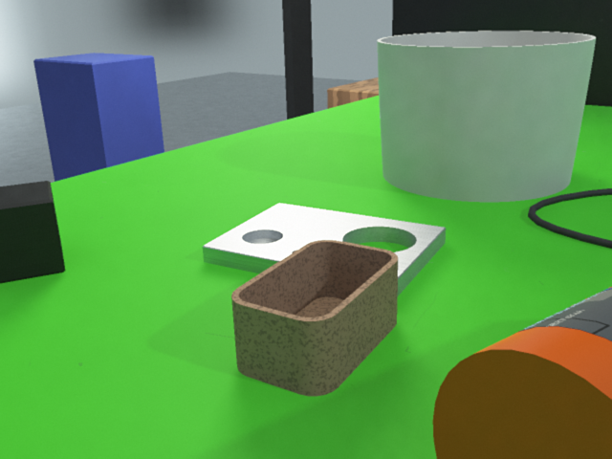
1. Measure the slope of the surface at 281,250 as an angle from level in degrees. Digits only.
0
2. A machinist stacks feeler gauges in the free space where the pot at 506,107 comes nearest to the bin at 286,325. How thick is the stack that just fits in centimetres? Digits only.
15.5
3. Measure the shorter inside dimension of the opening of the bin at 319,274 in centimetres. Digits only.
3.6
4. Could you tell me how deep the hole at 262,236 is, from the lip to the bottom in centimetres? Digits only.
0.5
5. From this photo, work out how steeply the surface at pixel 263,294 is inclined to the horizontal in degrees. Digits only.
90
